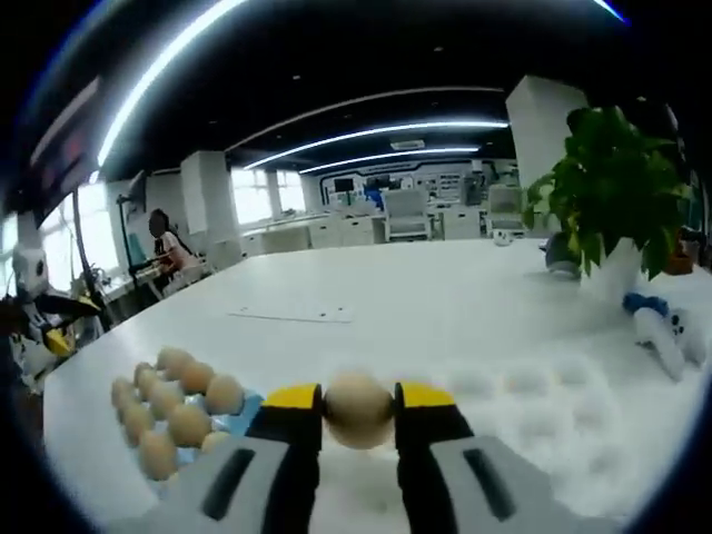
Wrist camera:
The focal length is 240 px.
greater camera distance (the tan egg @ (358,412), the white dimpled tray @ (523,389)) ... The white dimpled tray
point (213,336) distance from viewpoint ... 35cm
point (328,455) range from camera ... 14cm
